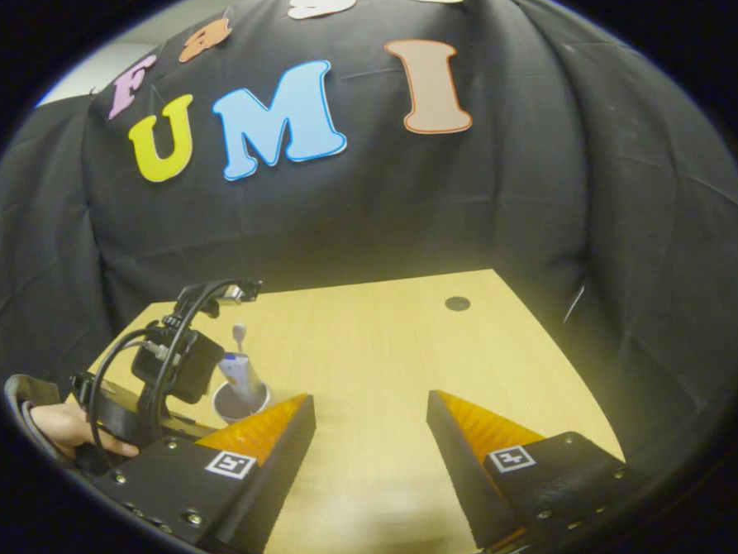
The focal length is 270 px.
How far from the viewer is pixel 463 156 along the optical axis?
0.51 meters

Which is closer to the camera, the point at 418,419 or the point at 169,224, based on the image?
the point at 418,419

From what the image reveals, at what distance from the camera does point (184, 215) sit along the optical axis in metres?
0.64

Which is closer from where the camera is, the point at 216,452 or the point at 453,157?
the point at 216,452

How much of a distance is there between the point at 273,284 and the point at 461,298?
493 millimetres

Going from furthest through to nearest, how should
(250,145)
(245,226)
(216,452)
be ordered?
(245,226), (250,145), (216,452)

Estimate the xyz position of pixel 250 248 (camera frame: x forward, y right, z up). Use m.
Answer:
(0.669, -0.321, 0.090)

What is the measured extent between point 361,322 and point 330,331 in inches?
2.44

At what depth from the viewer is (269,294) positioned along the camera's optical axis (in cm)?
64.6

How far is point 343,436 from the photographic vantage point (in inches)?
10.30

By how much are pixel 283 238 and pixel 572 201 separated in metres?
0.74

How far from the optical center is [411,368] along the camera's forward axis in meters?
0.36

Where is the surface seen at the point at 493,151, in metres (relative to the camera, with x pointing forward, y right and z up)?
(0.493, 0.282, 0.324)

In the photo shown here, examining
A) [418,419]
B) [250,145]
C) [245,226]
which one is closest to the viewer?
[418,419]

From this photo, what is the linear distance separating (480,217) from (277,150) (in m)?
0.52

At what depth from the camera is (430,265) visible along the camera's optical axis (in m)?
0.65

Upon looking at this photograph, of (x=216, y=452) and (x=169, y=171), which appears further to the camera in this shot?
(x=169, y=171)

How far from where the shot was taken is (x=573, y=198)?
0.48 meters

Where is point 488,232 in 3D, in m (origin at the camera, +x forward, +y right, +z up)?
(0.591, 0.288, 0.123)

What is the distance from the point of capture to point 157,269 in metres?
0.70

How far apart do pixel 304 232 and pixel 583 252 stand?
0.73m

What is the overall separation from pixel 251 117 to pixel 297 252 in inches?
17.00

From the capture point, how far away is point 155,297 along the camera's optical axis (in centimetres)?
74.2
